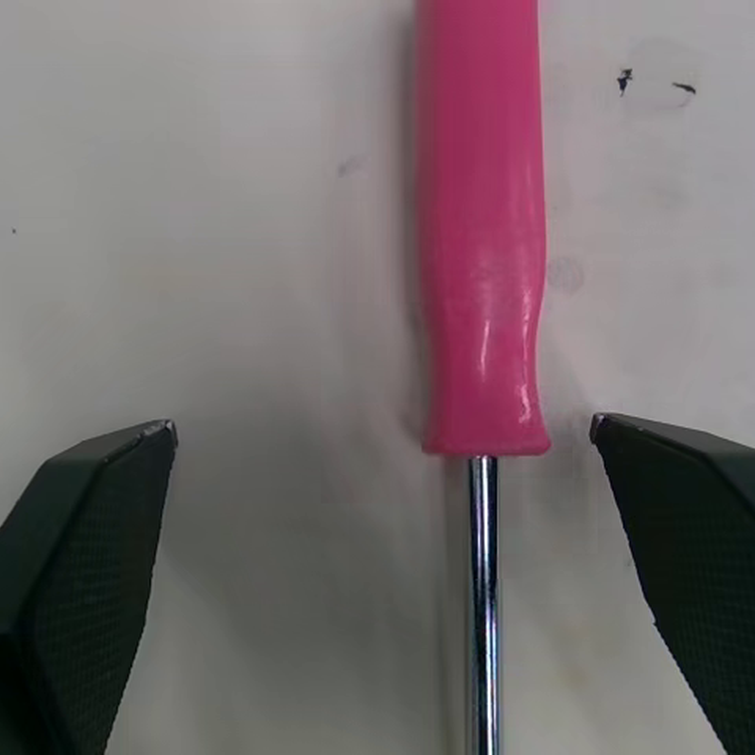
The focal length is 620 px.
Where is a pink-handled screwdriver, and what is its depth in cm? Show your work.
Location: (480, 69)
Endpoints: (432, 378), (534, 375)
Apparent size = sqrt((534 - 432)^2 + (378 - 375)^2) = 102 px
Real size: about 1.6 cm
Distance from the camera = focal length * real size / apparent size = 620 * 1.6 / 102 = 9.7 cm
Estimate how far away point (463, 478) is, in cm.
10.4
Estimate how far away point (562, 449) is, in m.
0.103
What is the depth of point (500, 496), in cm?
10.2
